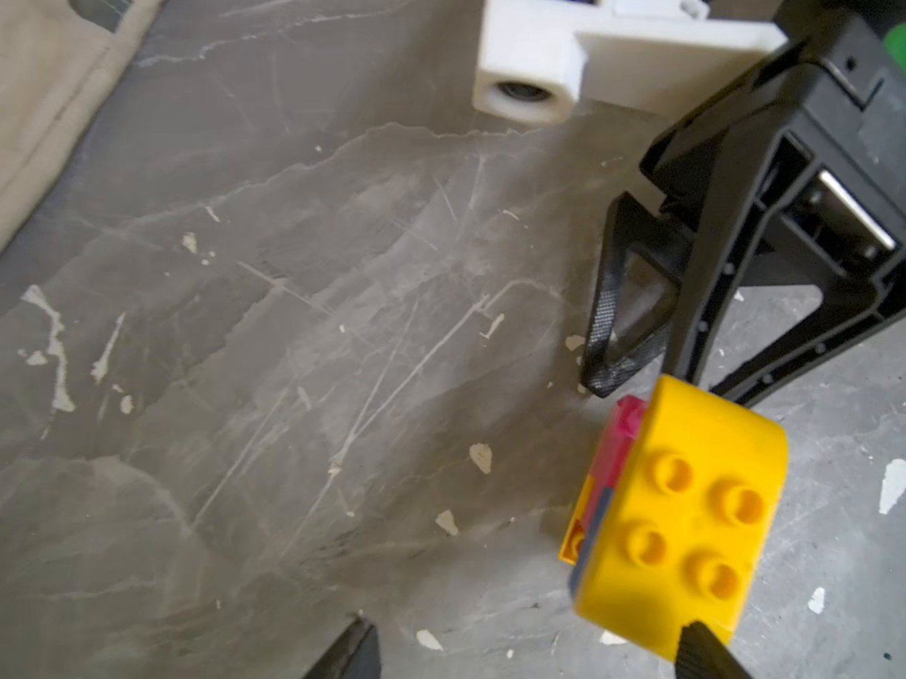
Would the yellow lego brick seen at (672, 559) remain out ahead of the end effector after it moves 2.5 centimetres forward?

No

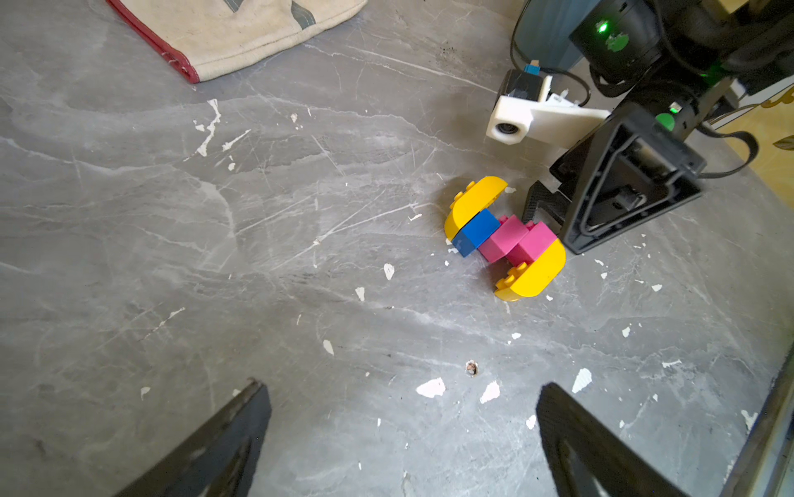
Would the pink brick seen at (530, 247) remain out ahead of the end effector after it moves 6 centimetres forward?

Yes

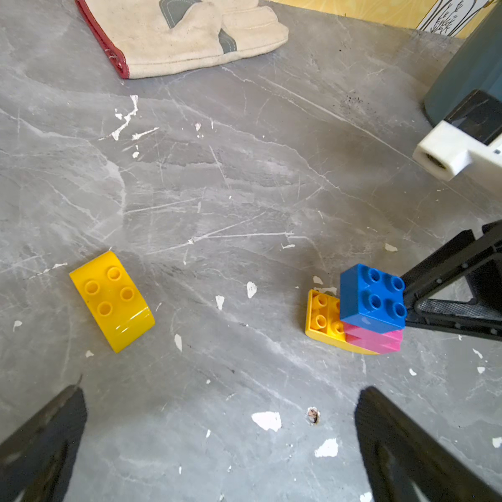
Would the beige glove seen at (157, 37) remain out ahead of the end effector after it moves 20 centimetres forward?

Yes

